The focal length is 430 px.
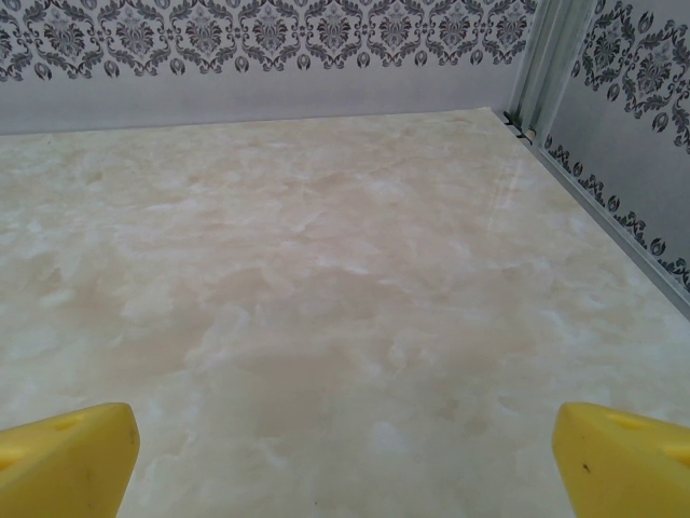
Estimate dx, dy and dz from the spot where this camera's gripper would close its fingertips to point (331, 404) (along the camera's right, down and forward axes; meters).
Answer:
(-0.007, 0.031, 0.107)

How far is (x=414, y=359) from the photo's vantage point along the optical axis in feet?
0.721

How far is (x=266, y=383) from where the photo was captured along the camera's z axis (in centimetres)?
20.6

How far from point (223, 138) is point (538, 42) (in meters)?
0.331

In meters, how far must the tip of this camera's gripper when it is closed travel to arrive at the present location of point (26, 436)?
0.060

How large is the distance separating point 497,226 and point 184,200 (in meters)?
0.228

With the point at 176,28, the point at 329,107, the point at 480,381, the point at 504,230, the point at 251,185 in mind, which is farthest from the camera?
the point at 329,107

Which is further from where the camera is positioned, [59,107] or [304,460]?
[59,107]

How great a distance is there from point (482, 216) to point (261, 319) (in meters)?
0.178

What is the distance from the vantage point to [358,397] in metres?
0.203

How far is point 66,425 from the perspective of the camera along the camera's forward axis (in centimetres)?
7.9

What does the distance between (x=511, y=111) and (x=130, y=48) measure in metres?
0.396

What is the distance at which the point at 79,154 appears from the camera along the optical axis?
0.349 metres

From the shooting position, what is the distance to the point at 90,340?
0.219 m

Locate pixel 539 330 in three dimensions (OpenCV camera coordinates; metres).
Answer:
(0.109, 0.038, 0.237)

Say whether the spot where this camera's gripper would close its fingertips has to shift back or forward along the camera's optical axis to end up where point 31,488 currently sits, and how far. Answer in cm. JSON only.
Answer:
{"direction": "back", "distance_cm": 2.9}

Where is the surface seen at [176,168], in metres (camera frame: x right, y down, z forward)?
(-0.136, -0.076, 0.339)

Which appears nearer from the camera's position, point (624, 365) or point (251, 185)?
point (624, 365)

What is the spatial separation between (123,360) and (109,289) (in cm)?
5.3

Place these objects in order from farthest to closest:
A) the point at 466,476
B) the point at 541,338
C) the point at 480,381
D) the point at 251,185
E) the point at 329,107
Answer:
the point at 329,107 > the point at 251,185 > the point at 541,338 > the point at 480,381 > the point at 466,476

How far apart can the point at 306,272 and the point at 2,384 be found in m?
0.161

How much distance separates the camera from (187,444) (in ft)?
0.603

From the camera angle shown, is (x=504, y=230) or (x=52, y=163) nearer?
(x=504, y=230)

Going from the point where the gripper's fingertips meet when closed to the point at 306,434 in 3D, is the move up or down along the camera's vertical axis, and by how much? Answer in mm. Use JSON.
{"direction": "down", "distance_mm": 41}

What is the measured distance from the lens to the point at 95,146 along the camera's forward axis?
1.182 ft

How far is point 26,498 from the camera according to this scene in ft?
0.207

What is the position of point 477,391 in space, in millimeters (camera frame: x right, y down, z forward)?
(65, 63, 209)
